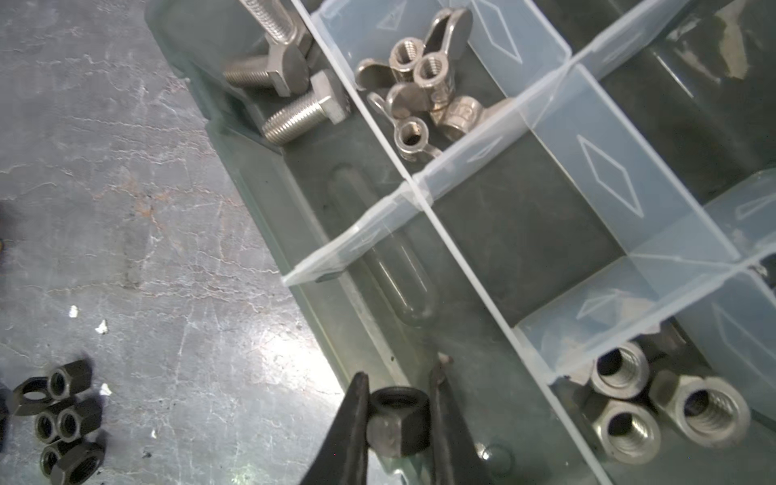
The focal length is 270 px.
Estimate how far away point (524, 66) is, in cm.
11.3
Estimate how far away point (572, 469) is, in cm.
13.2
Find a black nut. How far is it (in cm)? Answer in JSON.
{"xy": [400, 420], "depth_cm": 7.2}
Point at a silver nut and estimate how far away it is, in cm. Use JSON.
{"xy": [701, 405], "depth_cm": 10.8}
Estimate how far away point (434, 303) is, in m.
0.15
